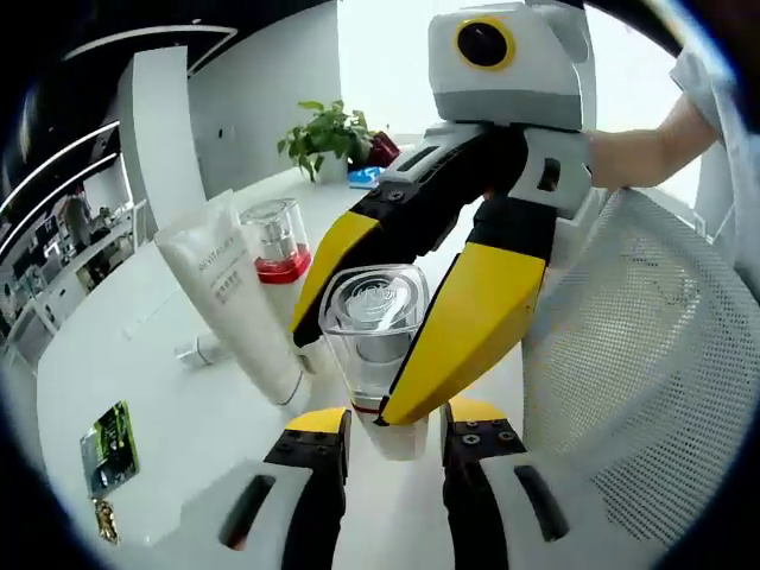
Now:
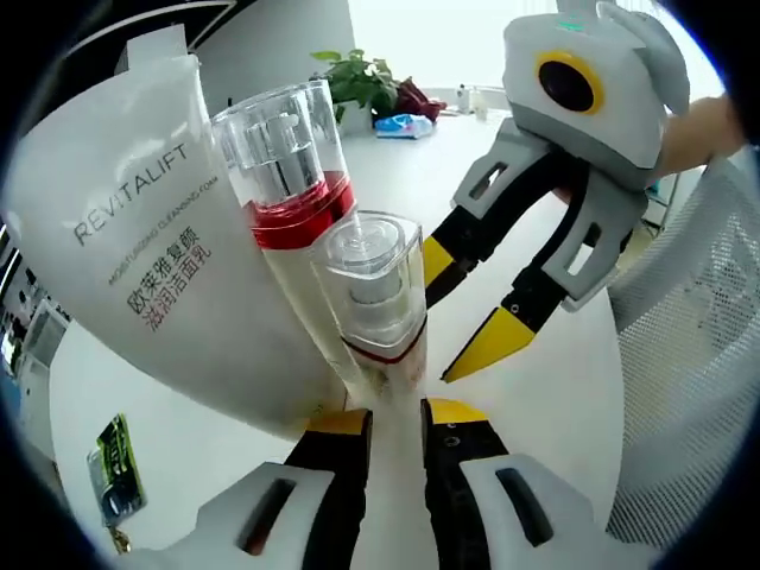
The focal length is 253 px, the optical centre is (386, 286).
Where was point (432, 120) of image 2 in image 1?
hidden
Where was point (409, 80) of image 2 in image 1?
[382, 131]
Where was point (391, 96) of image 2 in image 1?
[364, 149]
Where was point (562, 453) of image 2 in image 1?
hidden
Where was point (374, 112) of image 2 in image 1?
[350, 161]
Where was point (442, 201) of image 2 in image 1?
hidden
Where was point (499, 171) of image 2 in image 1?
moved
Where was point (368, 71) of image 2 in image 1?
[346, 124]
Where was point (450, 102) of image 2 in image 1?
hidden
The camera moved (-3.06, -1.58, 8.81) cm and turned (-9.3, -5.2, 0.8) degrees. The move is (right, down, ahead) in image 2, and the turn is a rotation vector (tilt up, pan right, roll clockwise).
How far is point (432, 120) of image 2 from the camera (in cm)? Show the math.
Match in image 1: hidden, so can't triangulate
Estimated depth ≈ 74.5 cm
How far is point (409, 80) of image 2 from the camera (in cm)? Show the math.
Match in image 1: (382, 131)
Lens distortion: too large to triangulate
Estimated depth ≈ 70.8 cm
